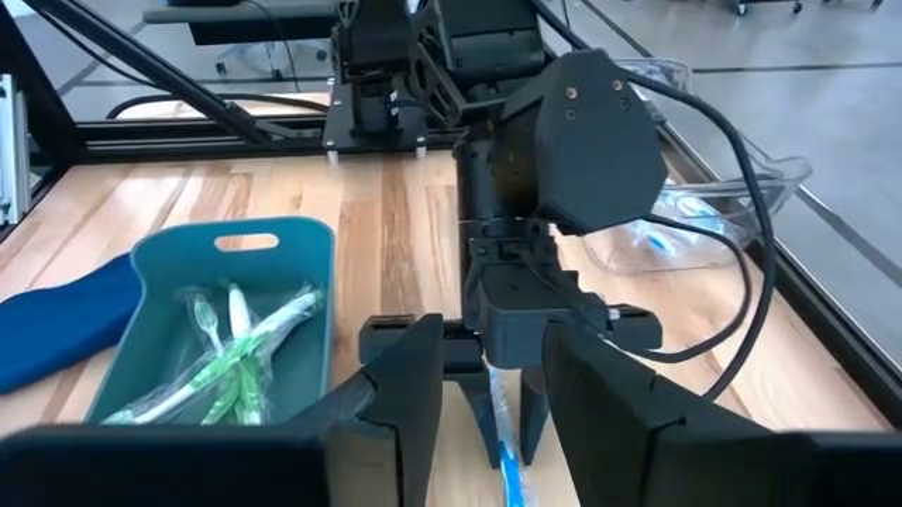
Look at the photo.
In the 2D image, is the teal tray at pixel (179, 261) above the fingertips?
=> Yes.
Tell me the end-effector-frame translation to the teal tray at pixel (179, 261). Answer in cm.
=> It's 21.8 cm left, 7.0 cm down and 22.6 cm forward.
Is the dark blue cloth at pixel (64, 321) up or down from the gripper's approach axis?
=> Shift down.
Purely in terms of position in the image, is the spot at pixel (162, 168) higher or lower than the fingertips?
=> The spot at pixel (162, 168) is higher in the image.
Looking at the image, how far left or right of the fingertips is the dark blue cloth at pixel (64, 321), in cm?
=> About 31.7 cm left.
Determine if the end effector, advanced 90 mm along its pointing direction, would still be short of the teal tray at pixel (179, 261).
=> Yes.
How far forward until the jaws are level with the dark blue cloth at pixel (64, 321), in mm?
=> 220 mm along the approach axis.
